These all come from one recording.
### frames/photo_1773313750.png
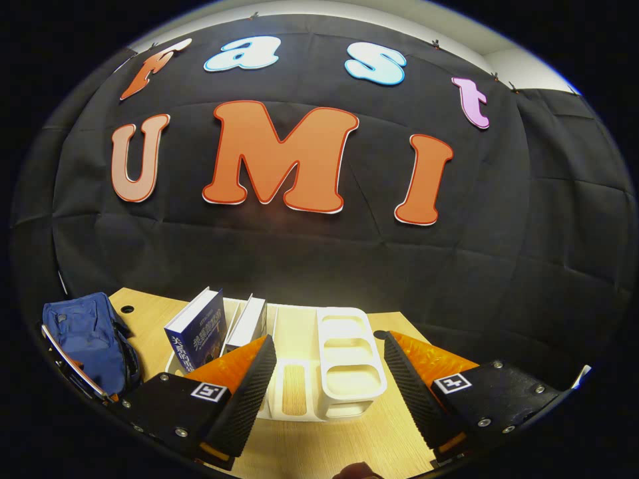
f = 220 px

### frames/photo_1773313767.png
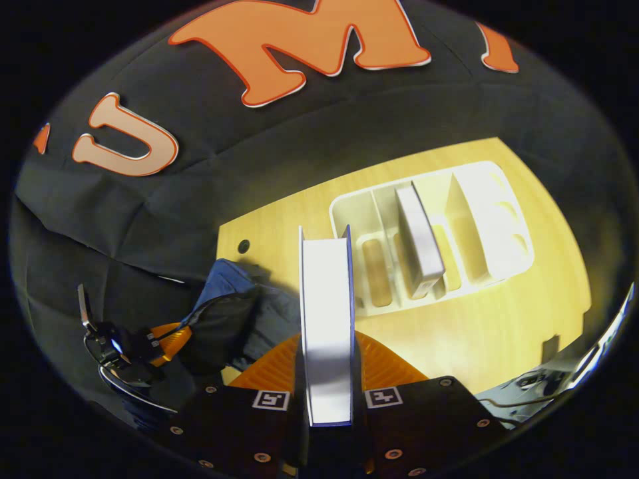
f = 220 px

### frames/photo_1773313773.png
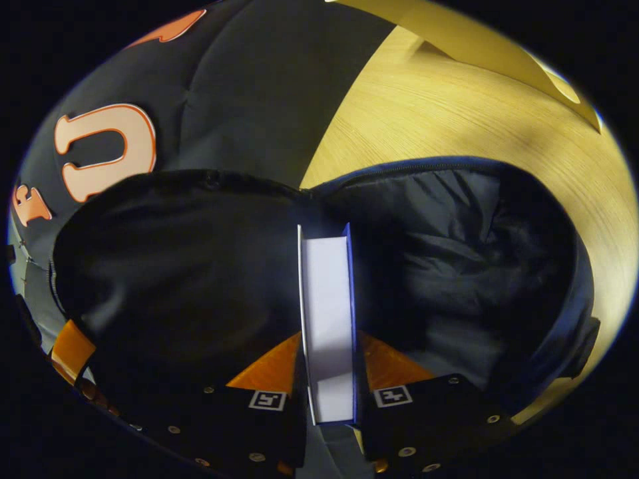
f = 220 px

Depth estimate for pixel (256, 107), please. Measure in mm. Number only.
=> 341
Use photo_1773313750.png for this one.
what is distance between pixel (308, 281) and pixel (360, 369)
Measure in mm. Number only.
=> 364
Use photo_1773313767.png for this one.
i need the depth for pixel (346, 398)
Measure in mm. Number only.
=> 109
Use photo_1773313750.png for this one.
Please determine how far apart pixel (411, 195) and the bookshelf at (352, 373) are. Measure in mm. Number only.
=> 493
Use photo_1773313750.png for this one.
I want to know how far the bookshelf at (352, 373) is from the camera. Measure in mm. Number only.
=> 268
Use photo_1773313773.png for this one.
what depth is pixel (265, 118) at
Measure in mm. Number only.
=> 373
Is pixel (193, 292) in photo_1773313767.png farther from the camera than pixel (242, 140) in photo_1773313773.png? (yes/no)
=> Yes.
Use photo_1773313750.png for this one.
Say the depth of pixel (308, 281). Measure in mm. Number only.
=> 614
